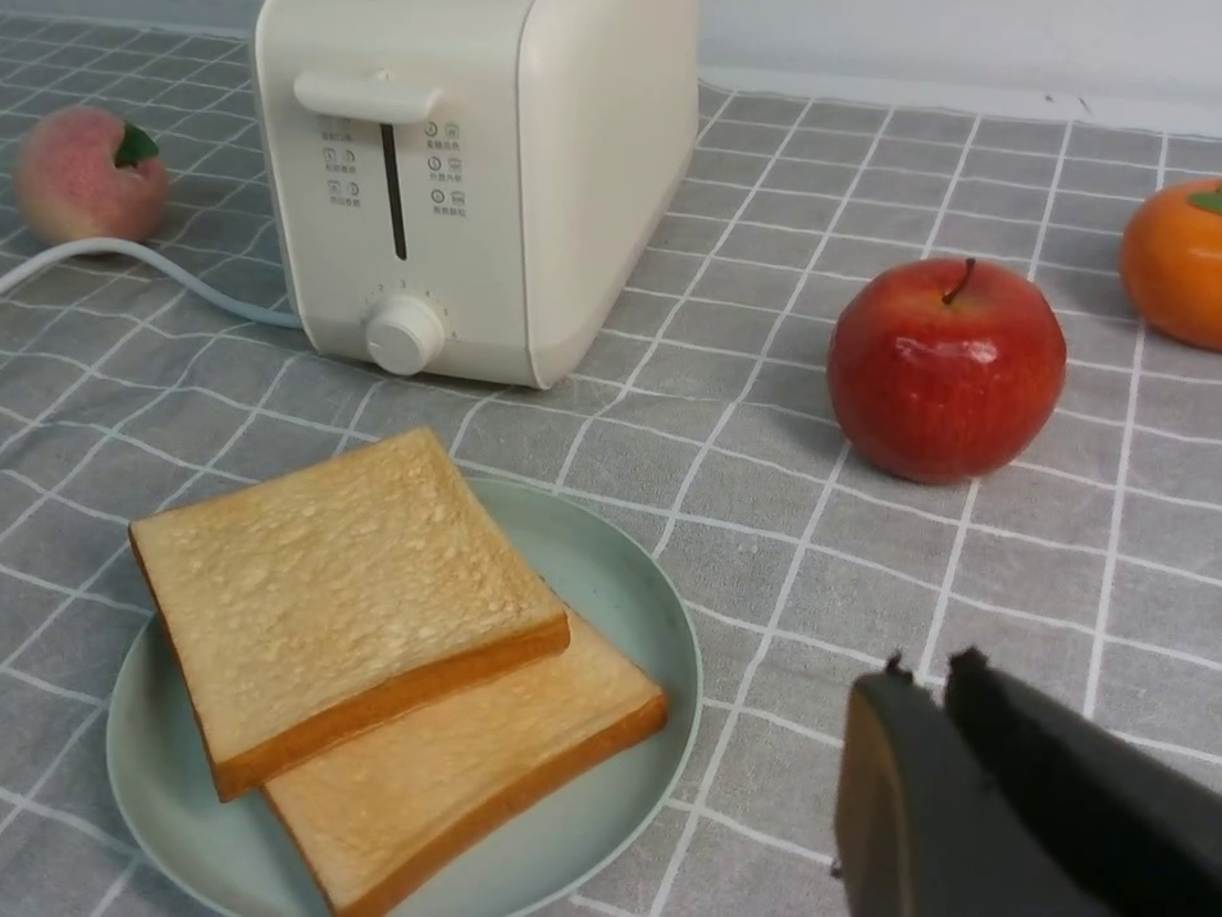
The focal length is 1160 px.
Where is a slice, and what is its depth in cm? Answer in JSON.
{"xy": [349, 592], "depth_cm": 37.5}
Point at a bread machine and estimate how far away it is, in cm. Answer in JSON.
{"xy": [479, 118], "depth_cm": 41.0}
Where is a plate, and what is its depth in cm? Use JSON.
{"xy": [218, 844], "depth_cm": 34.4}
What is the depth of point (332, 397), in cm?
50.9
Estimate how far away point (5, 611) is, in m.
0.435
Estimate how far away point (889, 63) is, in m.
0.723
